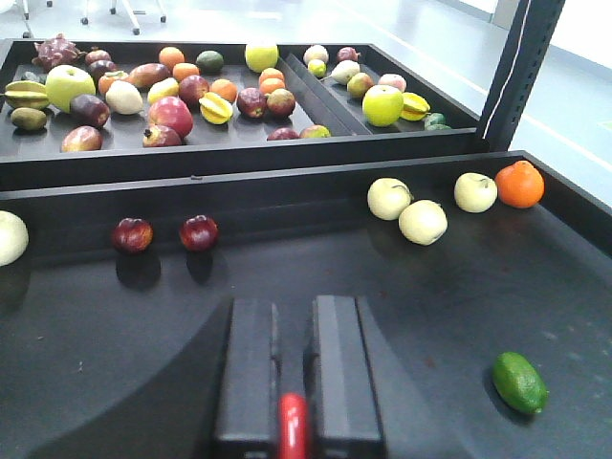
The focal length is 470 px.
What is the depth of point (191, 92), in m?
1.228
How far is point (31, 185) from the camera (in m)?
0.867
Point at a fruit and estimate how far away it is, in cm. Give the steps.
Location: (519, 384)
Edge pixels: (502, 397), (536, 370)
Size in the image = √((536 − 502)² + (397 − 370)²) = 43 px
Real size ≈ 5.4 cm
Distance = focal length × real size ÷ size in the image = 470 × 5.4 ÷ 43 = 59.0 cm
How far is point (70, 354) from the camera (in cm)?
61.0
